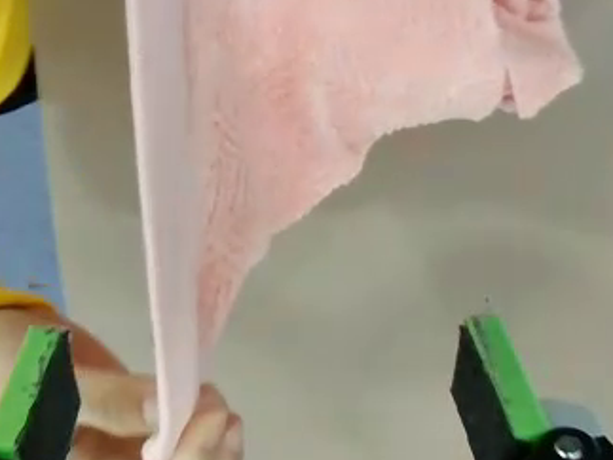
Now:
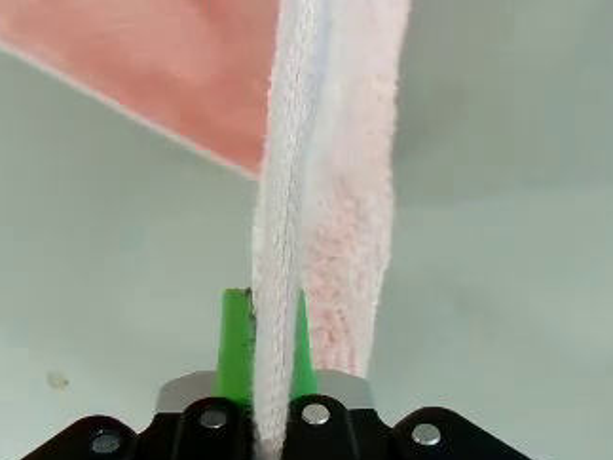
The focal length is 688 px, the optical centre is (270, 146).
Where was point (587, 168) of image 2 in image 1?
[598, 139]
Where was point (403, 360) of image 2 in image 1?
[449, 311]
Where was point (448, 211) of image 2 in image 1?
[479, 181]
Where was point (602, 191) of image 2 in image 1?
out of view
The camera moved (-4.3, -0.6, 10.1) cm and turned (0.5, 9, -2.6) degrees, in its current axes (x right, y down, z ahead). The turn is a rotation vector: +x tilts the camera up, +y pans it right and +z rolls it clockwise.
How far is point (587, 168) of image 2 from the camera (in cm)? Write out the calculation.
Match in image 1: (598, 139)
Lens distortion: too large to triangulate
Estimated depth ~ 45.8 cm
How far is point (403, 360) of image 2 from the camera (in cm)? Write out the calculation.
Match in image 1: (449, 311)
Lens distortion: too large to triangulate
Estimated depth ~ 50.0 cm
